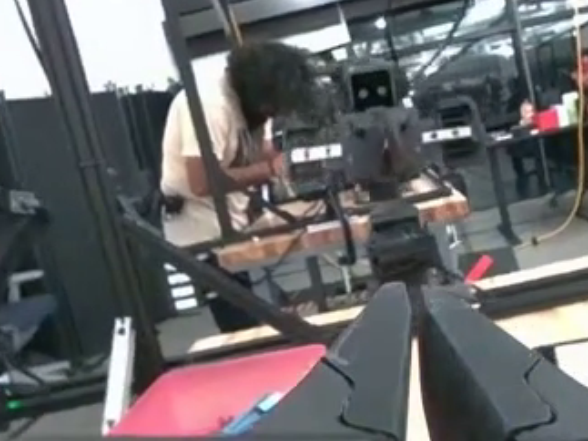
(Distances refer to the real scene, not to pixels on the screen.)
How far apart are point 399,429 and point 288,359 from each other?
58.9cm

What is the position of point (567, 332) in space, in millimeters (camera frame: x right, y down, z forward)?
(312, 128, 644)

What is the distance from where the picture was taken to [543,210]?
4.348m

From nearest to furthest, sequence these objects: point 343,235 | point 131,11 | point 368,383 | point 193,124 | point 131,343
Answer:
point 368,383, point 131,343, point 343,235, point 193,124, point 131,11

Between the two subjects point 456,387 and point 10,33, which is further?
point 10,33

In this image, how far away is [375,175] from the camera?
0.553m

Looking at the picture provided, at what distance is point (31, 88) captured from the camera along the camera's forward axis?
13.859 feet

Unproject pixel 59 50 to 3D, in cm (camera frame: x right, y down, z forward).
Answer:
(-28.1, -20.7, 75.5)

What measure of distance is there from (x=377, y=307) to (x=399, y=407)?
0.033 meters

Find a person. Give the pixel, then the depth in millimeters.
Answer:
(215,128), 2004 millimeters

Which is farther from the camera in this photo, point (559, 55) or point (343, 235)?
point (559, 55)

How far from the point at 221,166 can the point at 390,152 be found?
149.8 centimetres

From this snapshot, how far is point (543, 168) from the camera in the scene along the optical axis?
4364 mm

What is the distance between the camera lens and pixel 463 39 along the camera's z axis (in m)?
4.476

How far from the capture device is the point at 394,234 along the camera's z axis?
0.727 m

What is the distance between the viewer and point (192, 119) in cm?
193.3

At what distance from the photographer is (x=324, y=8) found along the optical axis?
471.0cm

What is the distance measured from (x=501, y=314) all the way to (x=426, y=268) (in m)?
0.112
